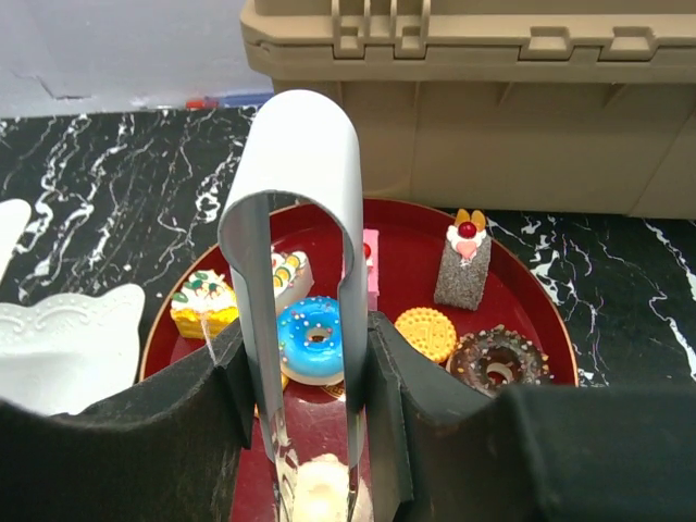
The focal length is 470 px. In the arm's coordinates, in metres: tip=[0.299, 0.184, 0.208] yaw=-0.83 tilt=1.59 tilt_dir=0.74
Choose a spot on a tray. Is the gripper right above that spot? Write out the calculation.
Tray: pixel (519, 307)
Where the gripper would land: (311, 321)
Gap right in the image ≈ 0.143 m
Gap up in the image ≈ 0.137 m
Image right, in the arm's axes = (cos(yaw), sin(yaw)) = (cos(-0.83), sin(-0.83)) = (0.675, -0.738)
Image up, in the arm's axes = (-sin(yaw), cos(yaw)) = (0.738, 0.675)
Move = gap right × image right + gap up × image up = 0.143 × (0.675, -0.738) + 0.137 × (0.738, 0.675) = (0.198, -0.013) m
New position = tip + move = (0.299, 0.184) + (0.198, -0.013) = (0.497, 0.171) m
Length of the move = √(0.198² + (-0.013)²) = 0.198 m
Lined up (within 0.02 m)? 0.198 ≥ 0.02, so no
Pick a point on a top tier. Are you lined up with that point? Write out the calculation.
Top tier: pixel (644, 40)
Where the gripper would land: (311, 321)
Gap right in the image ≈ 0.198 m
Gap up in the image ≈ 0.205 m
Image right, in the arm's axes = (cos(yaw), sin(yaw)) = (cos(-0.83), sin(-0.83)) = (0.675, -0.738)
Image up, in the arm's axes = (-sin(yaw), cos(yaw)) = (0.738, 0.675)
Move = gap right × image right + gap up × image up = 0.198 × (0.675, -0.738) + 0.205 × (0.738, 0.675) = (0.285, -0.008) m
New position = tip + move = (0.299, 0.184) + (0.285, -0.008) = (0.584, 0.176) m
Length of the move = √(0.285² + (-0.008)²) = 0.285 m
Lined up (within 0.02 m)? 0.285 ≥ 0.02, so no
